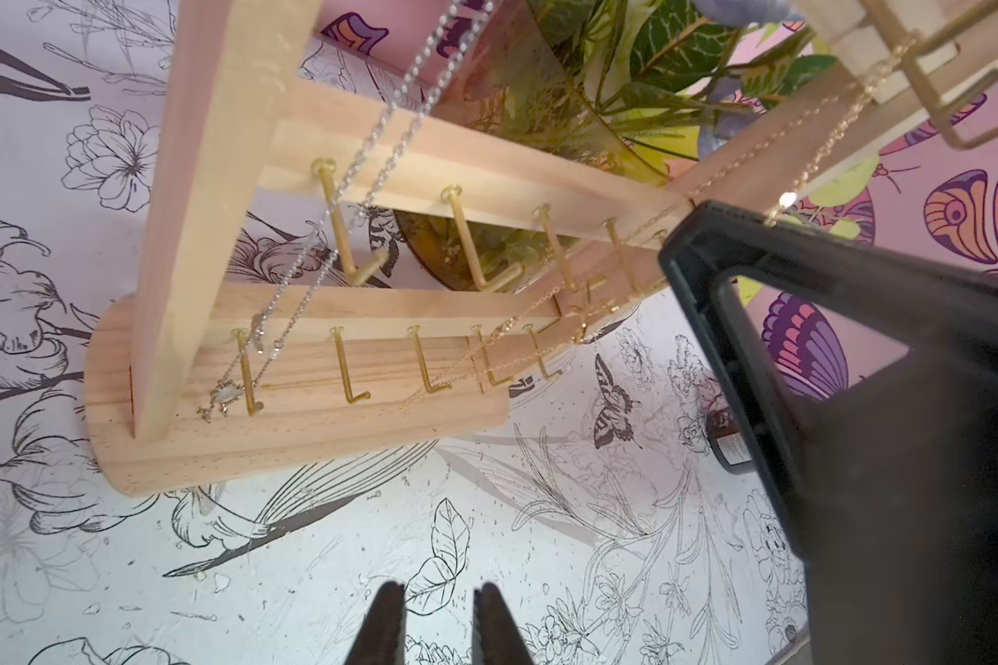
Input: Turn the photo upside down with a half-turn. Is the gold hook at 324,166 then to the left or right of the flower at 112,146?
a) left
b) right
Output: a) left
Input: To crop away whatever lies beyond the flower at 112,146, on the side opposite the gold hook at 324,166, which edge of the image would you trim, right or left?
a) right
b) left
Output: b) left
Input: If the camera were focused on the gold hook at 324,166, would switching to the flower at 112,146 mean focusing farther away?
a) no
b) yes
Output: b) yes
